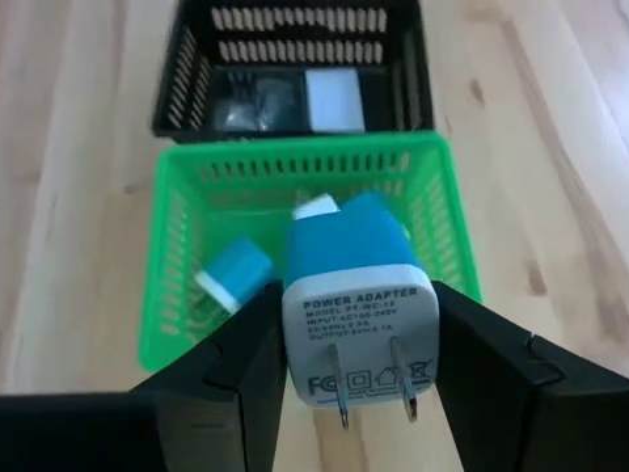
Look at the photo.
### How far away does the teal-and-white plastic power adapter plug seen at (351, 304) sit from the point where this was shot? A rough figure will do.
9 cm

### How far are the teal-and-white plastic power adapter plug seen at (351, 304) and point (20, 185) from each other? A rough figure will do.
29 cm

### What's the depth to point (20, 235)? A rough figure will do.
27 cm

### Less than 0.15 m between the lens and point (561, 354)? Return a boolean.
true

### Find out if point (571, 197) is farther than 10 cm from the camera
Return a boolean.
true

